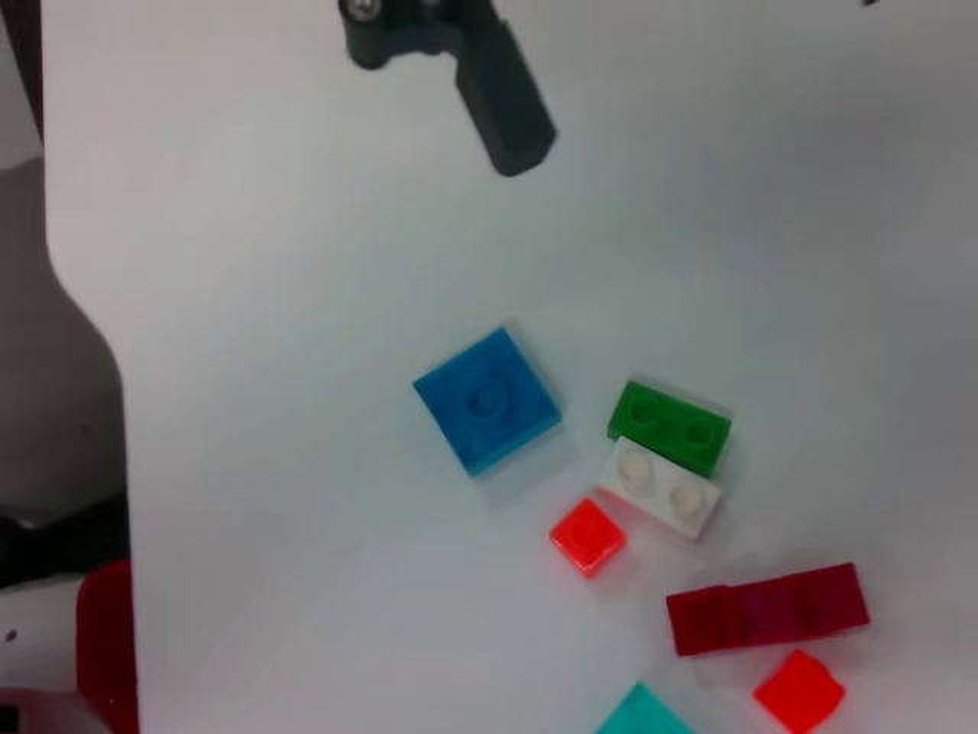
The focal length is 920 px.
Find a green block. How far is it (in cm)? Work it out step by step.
Pixel: (688, 435)
Edge pixels: (616, 407), (720, 449)
Apparent size = sqrt((720 - 616)^2 + (449 - 407)^2) = 112 px
Actual size: about 3.0 cm
Depth = focal length * actual size / apparent size = 920 * 3.0 / 112 = 24.6 cm
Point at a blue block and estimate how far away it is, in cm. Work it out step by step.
Pixel: (491, 405)
Edge pixels: (459, 355), (517, 447)
Apparent size = sqrt((517 - 459)^2 + (447 - 355)^2) = 109 px
Actual size: about 3.2 cm
Depth = focal length * actual size / apparent size = 920 * 3.2 / 109 = 27.0 cm
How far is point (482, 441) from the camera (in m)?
0.261
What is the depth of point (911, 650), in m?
0.236
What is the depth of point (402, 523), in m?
0.263
